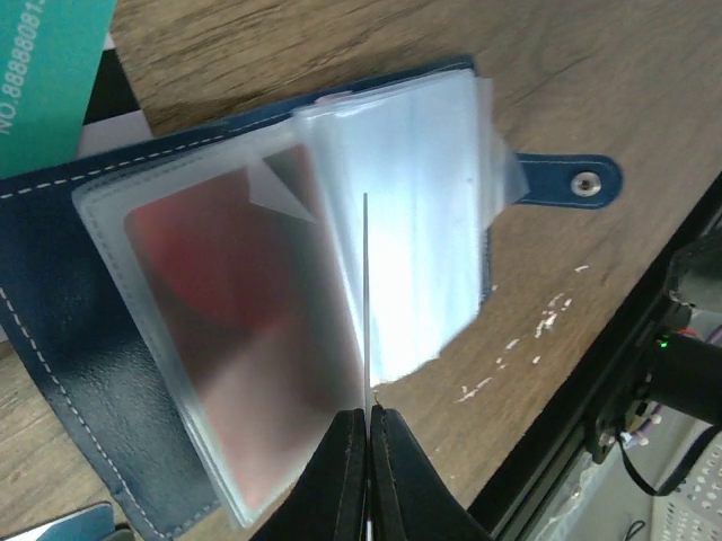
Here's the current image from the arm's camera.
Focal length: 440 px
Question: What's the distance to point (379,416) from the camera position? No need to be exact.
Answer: 0.09 metres

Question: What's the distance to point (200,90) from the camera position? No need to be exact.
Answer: 0.11 metres

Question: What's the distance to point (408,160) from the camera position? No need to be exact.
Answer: 0.14 metres

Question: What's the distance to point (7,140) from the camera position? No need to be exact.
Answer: 0.08 metres

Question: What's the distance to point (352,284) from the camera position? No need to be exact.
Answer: 0.13 metres

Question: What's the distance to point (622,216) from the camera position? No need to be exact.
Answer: 0.30 metres

